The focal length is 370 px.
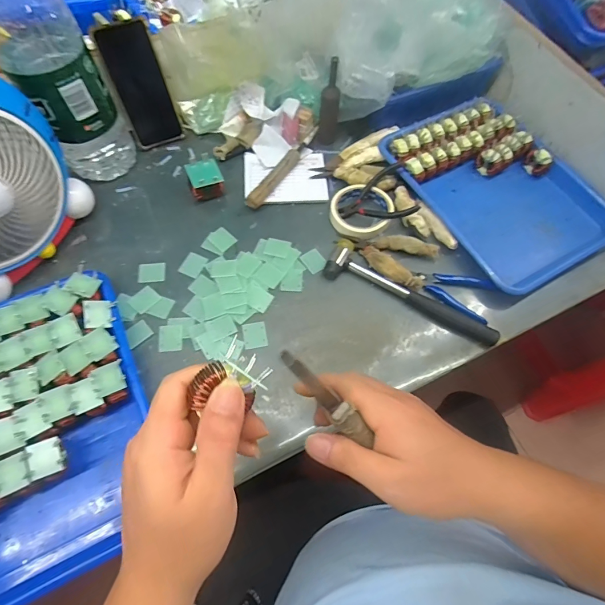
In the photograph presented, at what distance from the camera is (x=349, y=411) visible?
0.881 feet

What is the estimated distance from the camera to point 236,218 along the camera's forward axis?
576 millimetres

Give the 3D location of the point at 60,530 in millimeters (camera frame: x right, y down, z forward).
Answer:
(-256, 242, 396)

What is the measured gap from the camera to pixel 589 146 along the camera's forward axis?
0.585 metres

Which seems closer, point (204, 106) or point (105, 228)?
point (105, 228)

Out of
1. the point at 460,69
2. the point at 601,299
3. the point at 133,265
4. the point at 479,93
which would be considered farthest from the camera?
the point at 601,299

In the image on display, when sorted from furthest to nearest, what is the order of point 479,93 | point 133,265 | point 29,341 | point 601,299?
point 601,299 > point 479,93 > point 133,265 > point 29,341

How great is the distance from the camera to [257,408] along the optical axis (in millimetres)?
458

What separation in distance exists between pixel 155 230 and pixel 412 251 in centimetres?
38.6

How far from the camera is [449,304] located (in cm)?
51.9

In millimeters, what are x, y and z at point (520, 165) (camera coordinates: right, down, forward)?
(367, -231, 629)

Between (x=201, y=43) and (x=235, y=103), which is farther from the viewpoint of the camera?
(x=235, y=103)

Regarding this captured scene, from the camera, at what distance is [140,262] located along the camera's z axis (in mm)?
542

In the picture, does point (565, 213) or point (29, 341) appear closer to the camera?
point (29, 341)

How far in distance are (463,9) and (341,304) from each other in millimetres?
513

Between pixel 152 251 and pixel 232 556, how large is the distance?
42.1cm

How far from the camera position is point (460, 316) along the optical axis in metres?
0.506

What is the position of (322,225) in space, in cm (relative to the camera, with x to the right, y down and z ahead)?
(3.1, -12.0, 58.0)

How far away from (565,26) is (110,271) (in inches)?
32.01

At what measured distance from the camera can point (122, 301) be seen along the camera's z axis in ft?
1.666

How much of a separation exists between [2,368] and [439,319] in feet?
1.776

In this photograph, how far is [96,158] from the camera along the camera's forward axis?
59.5 cm

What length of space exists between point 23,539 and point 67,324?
9.05 inches
